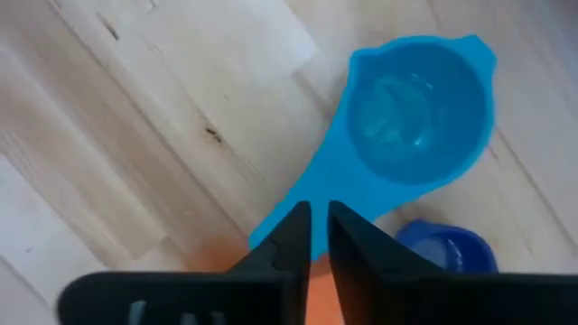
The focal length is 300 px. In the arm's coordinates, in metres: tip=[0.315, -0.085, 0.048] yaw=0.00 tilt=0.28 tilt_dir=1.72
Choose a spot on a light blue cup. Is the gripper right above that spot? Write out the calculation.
Light blue cup: at (417, 107)
Where the gripper would land: (315, 187)
Gap right in the image ≈ 0.051 m
Gap up in the image ≈ 0.043 m
Image right, in the arm's axes = (cos(yaw), sin(yaw)) = (cos(0.00), sin(0.00)) = (1.000, 0.000)
Image up, in the arm's axes = (-sin(yaw), cos(yaw)) = (0.000, 1.000)
Move = gap right × image right + gap up × image up = 0.051 × (1.000, 0.000) + 0.043 × (0.000, 1.000) = (0.051, 0.043) m
Target = tip + move = (0.315, -0.085) + (0.051, 0.043) = (0.366, -0.042) m
Length of the move = √(0.051² + 0.043²) = 0.067 m
Lined up (within 0.02 m)? 0.067 ≥ 0.02, so no
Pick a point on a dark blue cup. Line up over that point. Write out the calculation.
Dark blue cup: at (448, 248)
Where the gripper would land: (315, 187)
Gap right in the image ≈ 0.071 m
Gap up in the image ≈ -0.032 m
Image right, in the arm's axes = (cos(yaw), sin(yaw)) = (cos(0.00), sin(0.00)) = (1.000, 0.000)
Image up, in the arm's axes = (-sin(yaw), cos(yaw)) = (0.000, 1.000)
Move = gap right × image right + gap up × image up = 0.071 × (1.000, 0.000) + (-0.032) × (0.000, 1.000) = (0.071, -0.032) m
Target = tip + move = (0.315, -0.085) + (0.071, -0.032) = (0.386, -0.117) m
Length of the move = √(0.071² + (-0.032)²) = 0.078 m
Lined up before the move (within 0.02 m)? 0.078 ≥ 0.02, so no
